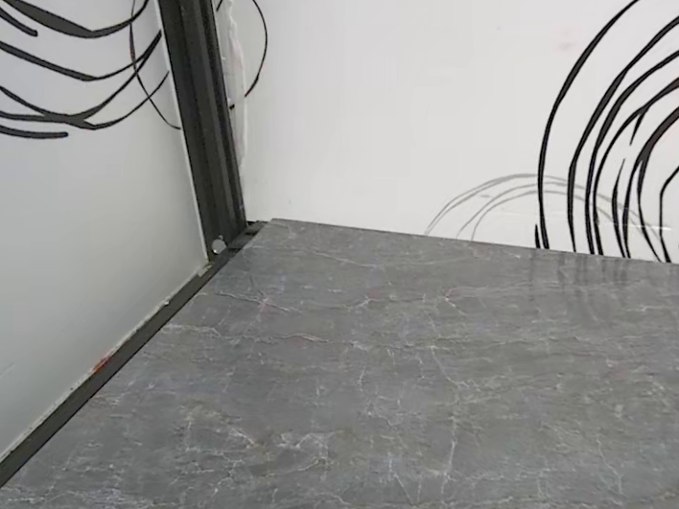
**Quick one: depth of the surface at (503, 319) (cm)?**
39.5 centimeters.

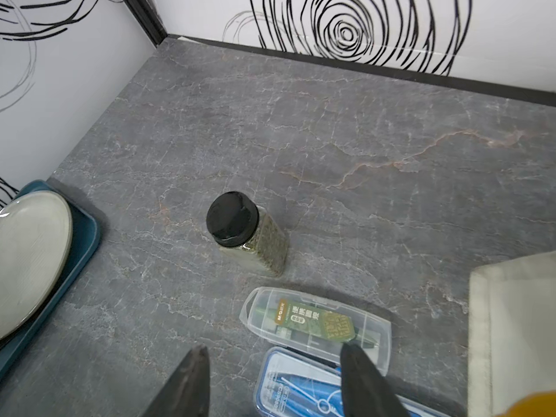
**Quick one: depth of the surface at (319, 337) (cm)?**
26.6 centimeters.

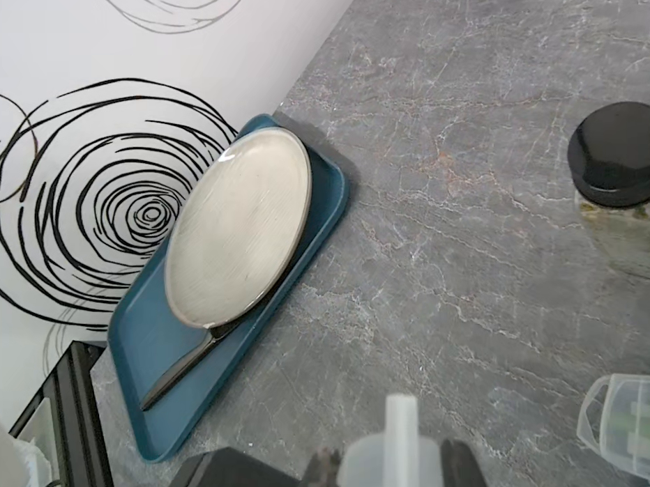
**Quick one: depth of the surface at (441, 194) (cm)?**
36.0 centimeters.

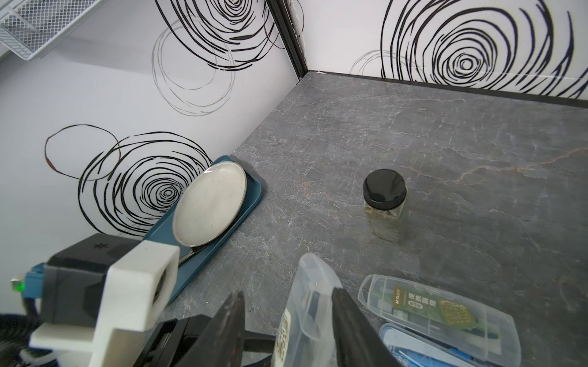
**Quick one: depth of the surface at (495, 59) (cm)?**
33.4 centimeters.

